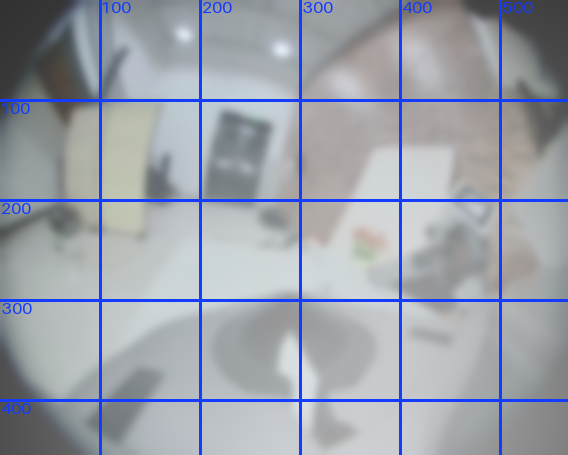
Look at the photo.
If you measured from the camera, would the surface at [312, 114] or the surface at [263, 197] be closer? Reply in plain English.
Of the two, the surface at [312, 114] and the surface at [263, 197], the one nearest the camera is the surface at [312, 114].
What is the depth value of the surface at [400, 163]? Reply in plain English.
The depth of the surface at [400, 163] is 0.96 m.
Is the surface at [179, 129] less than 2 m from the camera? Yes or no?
no
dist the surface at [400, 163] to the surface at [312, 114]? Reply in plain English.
The actual distance between the surface at [400, 163] and the surface at [312, 114] is close to 2.97 m.
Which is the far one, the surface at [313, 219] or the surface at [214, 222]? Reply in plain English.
Between the surface at [313, 219] and the surface at [214, 222], the greater distance from the camera belongs to the surface at [214, 222].
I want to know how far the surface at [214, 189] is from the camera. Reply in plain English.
The distance from the camera to the surface at [214, 189] is 4.42 m.
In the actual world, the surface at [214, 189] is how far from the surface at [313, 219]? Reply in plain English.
The Euclidean distance from the surface at [214, 189] to the surface at [313, 219] measures 3.94 m.
